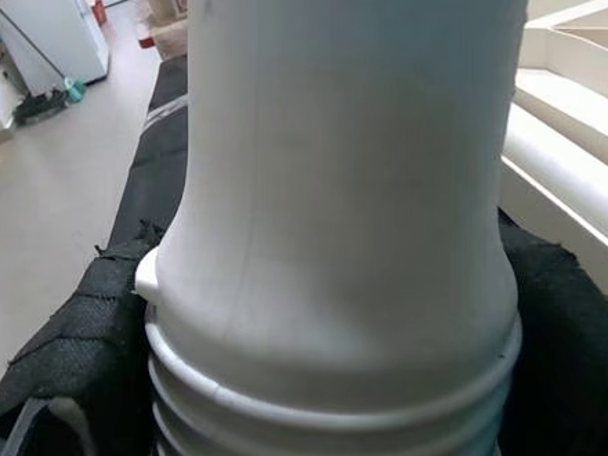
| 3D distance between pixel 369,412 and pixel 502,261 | 24 mm. |
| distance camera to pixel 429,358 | 61 mm. |
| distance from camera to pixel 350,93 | 54 mm. |
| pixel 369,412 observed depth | 60 mm. |
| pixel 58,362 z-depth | 61 mm. |
